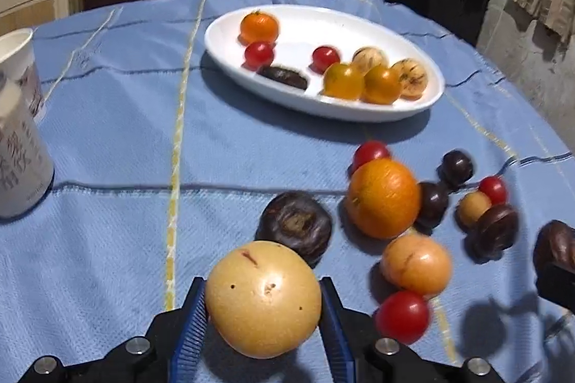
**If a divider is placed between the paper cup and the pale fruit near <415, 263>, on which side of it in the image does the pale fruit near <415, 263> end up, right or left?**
right

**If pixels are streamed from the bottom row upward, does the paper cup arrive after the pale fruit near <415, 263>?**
yes

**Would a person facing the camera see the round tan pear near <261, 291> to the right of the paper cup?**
no

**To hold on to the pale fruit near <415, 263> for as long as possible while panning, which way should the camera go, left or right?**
right

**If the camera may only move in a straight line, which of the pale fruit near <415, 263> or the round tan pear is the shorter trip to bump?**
the round tan pear

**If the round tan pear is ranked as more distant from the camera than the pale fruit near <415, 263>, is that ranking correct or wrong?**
wrong

